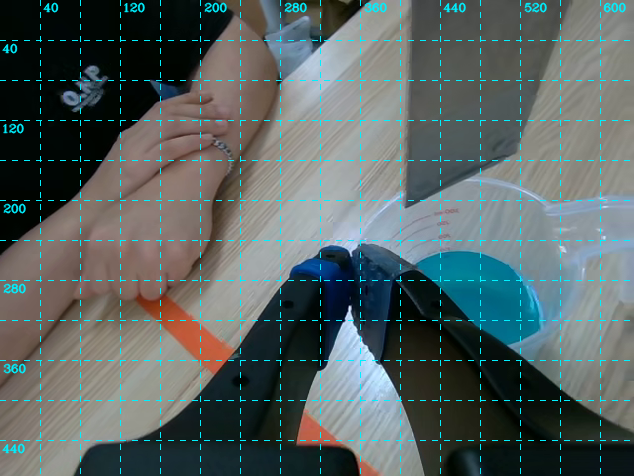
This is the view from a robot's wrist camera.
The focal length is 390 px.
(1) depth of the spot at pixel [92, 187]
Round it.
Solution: 34 centimetres, roughly.
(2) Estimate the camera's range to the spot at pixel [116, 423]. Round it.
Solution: 27 centimetres, roughly.
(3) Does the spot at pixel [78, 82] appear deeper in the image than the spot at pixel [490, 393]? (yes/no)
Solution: Yes
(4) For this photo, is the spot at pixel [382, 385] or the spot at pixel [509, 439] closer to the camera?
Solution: Pretty sure it's the spot at pixel [509, 439].
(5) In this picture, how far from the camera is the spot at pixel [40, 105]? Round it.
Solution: Roughly 38 centimetres from the viewpoint.
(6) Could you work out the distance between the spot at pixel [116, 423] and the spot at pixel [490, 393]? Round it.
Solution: approx 28 centimetres
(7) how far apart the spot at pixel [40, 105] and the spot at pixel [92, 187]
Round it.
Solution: roughly 12 centimetres
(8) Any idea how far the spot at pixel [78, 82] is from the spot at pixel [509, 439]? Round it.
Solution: That's roughly 49 centimetres.
